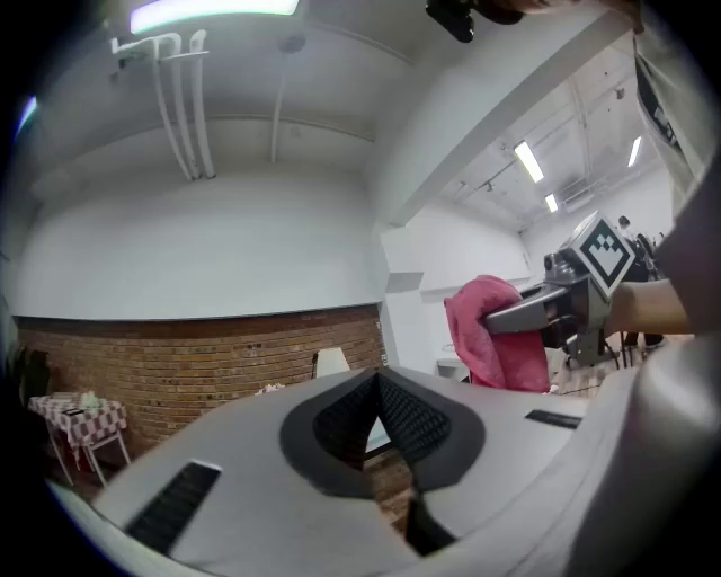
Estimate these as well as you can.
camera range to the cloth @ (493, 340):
6 inches
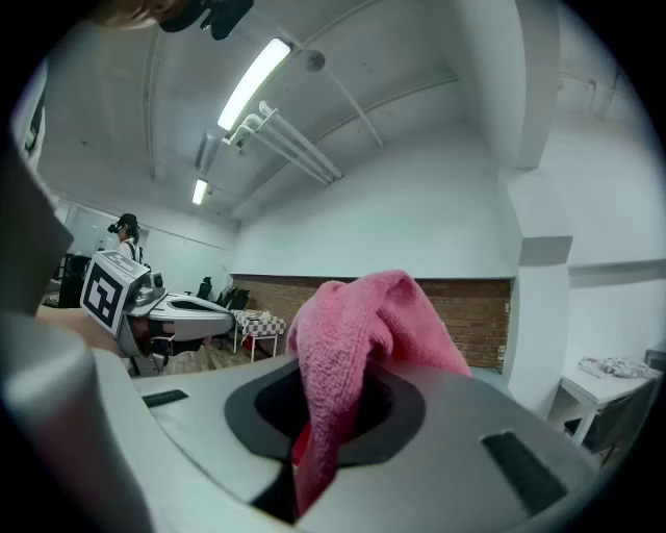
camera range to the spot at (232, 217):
157 inches
